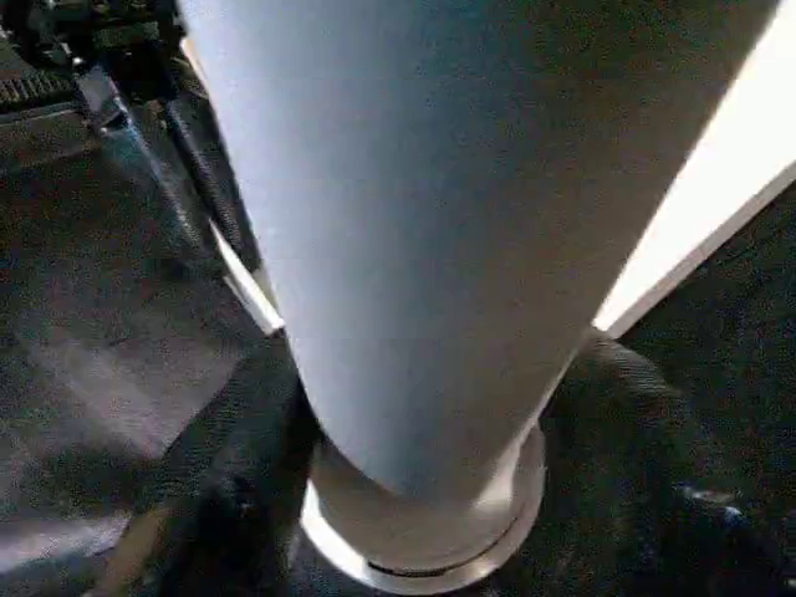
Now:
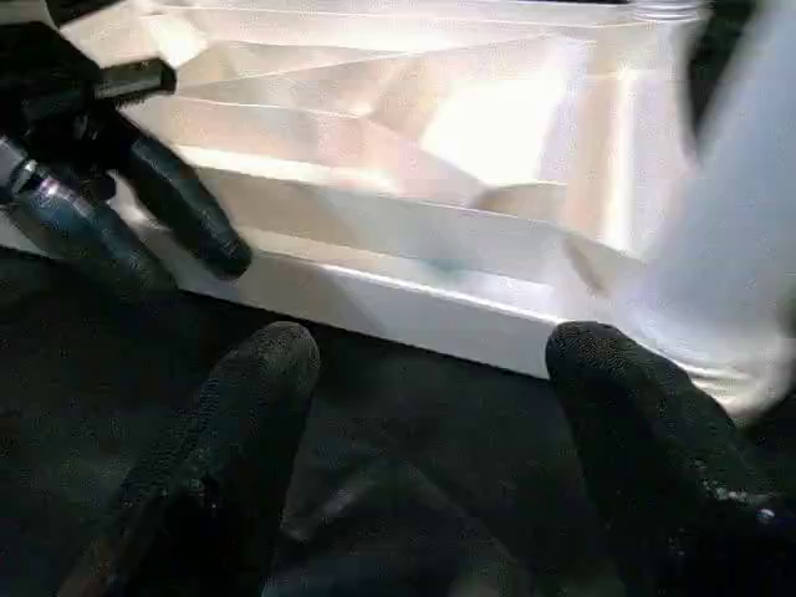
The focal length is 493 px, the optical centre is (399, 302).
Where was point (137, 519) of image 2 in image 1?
on the gripper
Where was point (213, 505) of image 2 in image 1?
on the gripper
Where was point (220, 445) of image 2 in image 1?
on the gripper
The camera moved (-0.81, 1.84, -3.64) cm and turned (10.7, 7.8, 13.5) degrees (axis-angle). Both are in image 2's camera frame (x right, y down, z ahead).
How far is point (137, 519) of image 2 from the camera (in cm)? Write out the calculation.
Match in image 1: it moves with the camera, so can't triangulate
Depth ≈ 5.8 cm
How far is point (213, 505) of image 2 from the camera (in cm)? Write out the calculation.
Match in image 1: it moves with the camera, so can't triangulate
Depth ≈ 6.4 cm
